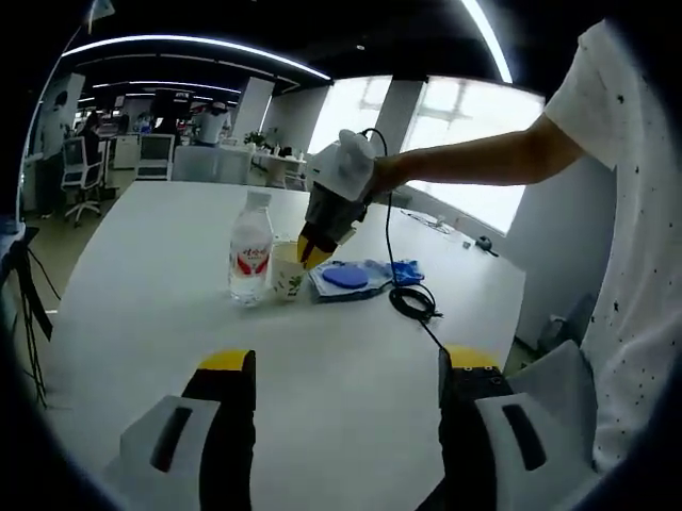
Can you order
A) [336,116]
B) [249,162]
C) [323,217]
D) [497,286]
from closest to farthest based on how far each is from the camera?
1. [323,217]
2. [497,286]
3. [249,162]
4. [336,116]

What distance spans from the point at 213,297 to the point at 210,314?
0.127 ft

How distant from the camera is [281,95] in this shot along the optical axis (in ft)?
17.53

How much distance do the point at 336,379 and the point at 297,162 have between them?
3.66m

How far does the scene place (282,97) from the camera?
5295mm

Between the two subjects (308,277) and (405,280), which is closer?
(308,277)

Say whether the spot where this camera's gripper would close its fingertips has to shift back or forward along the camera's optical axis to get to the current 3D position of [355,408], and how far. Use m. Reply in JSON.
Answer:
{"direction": "forward", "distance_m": 0.096}

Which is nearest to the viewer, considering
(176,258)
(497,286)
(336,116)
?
(176,258)

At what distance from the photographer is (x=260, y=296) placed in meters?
0.34

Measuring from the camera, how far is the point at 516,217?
187.8 centimetres

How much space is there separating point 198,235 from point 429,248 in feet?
2.96

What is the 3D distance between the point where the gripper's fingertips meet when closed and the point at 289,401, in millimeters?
153

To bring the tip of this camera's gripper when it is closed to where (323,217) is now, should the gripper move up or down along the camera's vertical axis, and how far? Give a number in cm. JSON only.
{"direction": "up", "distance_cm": 9.9}

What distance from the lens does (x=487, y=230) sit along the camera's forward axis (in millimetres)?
2132

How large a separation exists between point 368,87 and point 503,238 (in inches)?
133.18

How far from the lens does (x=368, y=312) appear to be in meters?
0.41

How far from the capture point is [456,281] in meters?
0.71

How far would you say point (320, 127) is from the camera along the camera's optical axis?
4.22 m

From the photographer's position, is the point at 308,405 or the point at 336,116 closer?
the point at 308,405

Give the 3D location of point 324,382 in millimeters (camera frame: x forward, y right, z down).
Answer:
(244, -28, 161)

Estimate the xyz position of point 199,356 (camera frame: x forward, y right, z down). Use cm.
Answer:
(20.7, -17.8, 12.5)

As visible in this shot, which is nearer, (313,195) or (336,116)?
(313,195)

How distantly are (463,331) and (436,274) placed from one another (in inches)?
11.62

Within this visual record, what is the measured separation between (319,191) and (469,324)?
18.16 inches

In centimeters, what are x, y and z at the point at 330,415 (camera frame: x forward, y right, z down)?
(20.3, -1.8, 18.2)

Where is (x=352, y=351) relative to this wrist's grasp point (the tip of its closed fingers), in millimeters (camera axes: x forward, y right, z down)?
(182, 10, 94)

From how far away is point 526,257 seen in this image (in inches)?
71.37
